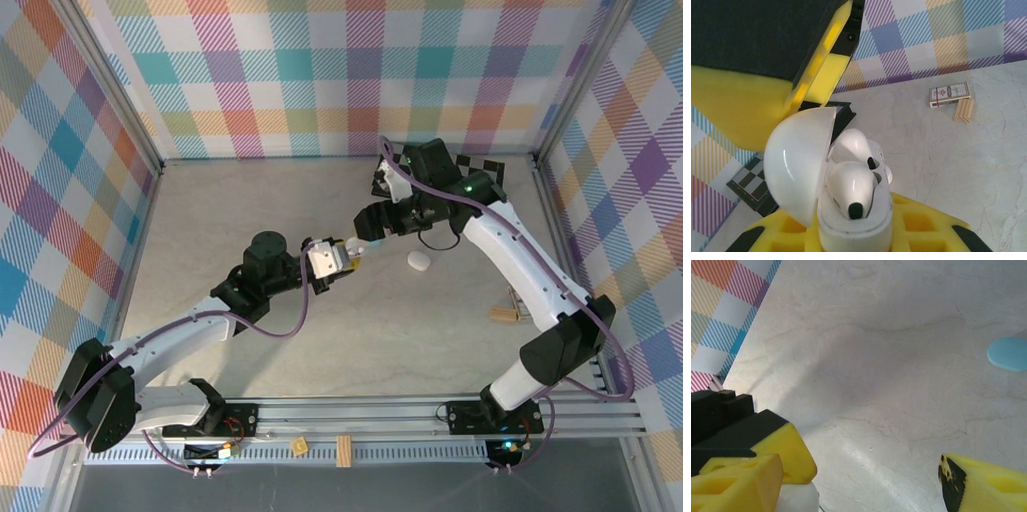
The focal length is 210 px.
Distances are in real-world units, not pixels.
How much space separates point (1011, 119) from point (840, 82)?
1.966 feet

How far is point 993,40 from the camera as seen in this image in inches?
21.94

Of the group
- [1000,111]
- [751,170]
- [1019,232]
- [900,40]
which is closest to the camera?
[1019,232]

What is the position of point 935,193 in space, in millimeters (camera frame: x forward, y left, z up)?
(341, -132, -111)

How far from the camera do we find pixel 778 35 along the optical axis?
5.0cm

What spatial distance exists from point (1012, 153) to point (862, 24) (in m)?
0.539

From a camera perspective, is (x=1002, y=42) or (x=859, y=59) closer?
(x=1002, y=42)

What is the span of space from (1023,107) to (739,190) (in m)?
0.642

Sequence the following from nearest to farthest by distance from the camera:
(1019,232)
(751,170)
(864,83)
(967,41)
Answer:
(1019,232), (751,170), (967,41), (864,83)

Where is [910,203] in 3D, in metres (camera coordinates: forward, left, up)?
(0.074, -0.019, -0.027)

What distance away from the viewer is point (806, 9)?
5.0cm

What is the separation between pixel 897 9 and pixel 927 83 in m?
0.229

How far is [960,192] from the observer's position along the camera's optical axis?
0.325 m

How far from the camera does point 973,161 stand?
355 mm

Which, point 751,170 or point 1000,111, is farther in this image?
point 751,170

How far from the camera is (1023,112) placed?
387 millimetres

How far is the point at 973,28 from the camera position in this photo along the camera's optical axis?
55.4 centimetres

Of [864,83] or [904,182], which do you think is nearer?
[904,182]

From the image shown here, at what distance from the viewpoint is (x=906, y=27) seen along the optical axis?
0.611 m

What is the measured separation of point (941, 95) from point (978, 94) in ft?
0.263

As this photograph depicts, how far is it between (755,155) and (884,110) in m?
0.402

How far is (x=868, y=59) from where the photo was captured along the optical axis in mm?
725

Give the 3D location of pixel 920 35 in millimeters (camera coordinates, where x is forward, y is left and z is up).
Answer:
(613, -194, 272)
